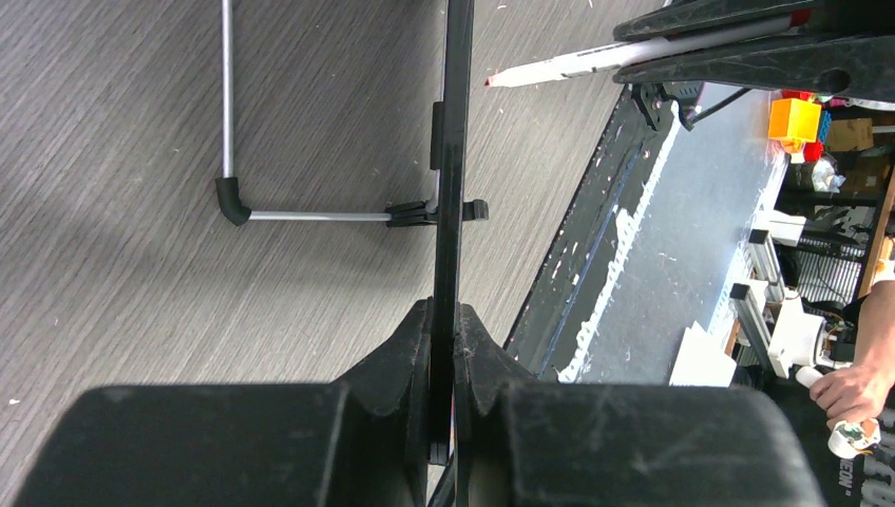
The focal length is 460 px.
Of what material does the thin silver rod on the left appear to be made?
Metal
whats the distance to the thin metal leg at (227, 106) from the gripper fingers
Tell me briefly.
Close to 16.6 cm.
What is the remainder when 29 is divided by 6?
The remainder is 5
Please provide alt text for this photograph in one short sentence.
A black gripper grasps a thin, dark-edged panel while another gripper holds a red-tipped marker nearby.
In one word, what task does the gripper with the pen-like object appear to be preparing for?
Writing
